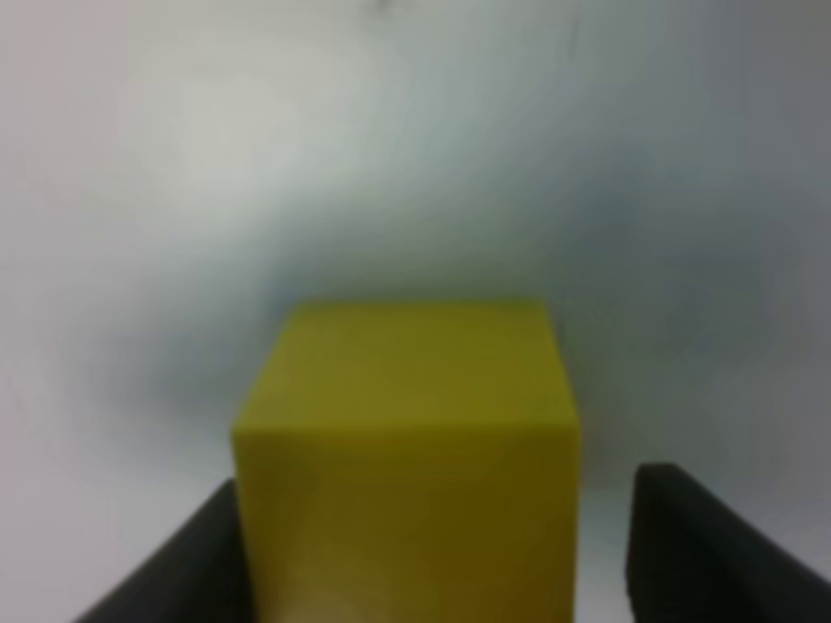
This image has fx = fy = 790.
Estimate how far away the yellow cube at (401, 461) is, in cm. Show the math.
Physical size ≈ 4.1 cm
Edges: (236, 461), (579, 461)
Size in pixels = 579 - 236 = 343 px
Depth = focal length × physical size / size in pixels = 790 × 4.1 / 343 = 9.4 cm
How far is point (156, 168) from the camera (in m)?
0.12
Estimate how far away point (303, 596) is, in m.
0.10
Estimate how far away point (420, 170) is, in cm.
11.5
